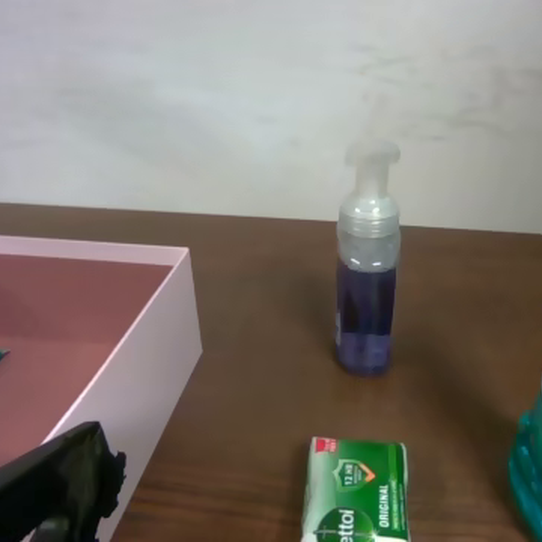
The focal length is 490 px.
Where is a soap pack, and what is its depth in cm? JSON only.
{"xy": [356, 490], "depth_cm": 24.8}
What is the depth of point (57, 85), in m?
0.574
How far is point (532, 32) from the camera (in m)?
0.527
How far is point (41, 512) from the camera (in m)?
0.069
